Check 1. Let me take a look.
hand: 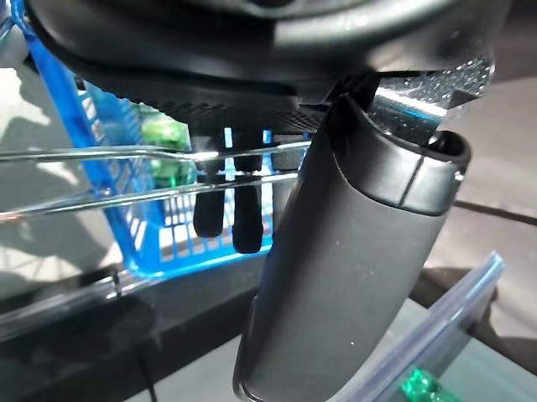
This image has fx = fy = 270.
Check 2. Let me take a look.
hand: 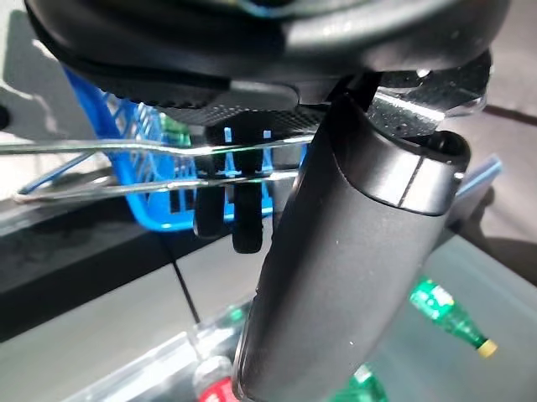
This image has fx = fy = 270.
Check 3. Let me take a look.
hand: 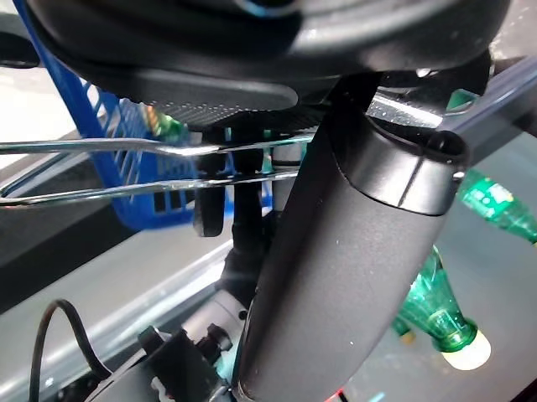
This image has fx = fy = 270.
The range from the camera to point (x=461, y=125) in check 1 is 84.4 centimeters.
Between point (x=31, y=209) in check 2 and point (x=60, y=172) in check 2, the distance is 11.1 centimeters.
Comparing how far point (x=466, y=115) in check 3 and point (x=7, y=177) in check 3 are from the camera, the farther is point (x=7, y=177) in check 3.
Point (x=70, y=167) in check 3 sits 61.7 centimeters from the camera.
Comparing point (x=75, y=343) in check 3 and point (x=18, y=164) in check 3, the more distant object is point (x=18, y=164) in check 3.
